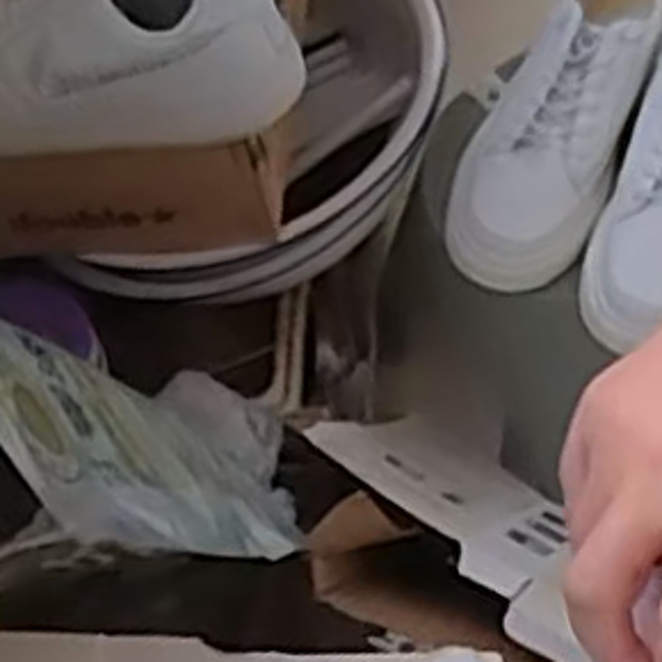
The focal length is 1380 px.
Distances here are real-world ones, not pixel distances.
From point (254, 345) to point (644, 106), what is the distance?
34.6 centimetres

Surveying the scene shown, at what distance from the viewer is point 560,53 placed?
0.967 meters

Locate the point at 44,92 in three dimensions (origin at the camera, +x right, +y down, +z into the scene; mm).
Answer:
(-163, -136, 786)

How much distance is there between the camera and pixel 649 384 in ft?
1.384

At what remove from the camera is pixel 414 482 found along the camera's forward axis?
0.966 meters

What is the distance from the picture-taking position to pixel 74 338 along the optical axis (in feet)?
3.279

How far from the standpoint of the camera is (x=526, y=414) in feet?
3.559

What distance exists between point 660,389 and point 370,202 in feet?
1.767

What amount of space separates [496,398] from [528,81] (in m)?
0.263

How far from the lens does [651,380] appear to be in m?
0.422

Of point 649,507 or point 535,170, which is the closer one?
point 649,507

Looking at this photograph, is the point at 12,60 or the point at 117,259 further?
the point at 117,259

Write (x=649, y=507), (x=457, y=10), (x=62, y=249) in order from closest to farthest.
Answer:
1. (x=649, y=507)
2. (x=62, y=249)
3. (x=457, y=10)

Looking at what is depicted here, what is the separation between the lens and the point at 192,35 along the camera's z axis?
29.41 inches

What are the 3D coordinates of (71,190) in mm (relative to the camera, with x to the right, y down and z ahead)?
(-165, -90, 885)

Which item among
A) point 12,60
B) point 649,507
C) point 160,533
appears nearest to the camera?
point 649,507

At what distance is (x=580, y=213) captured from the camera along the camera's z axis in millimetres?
950

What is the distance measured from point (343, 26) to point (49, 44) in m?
0.393

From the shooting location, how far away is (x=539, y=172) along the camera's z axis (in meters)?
0.960

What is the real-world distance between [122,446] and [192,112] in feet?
0.754

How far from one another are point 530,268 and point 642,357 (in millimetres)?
528

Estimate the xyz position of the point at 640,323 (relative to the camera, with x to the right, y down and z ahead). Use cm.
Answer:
(20.2, -0.5, 89.8)

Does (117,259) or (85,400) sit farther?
(117,259)
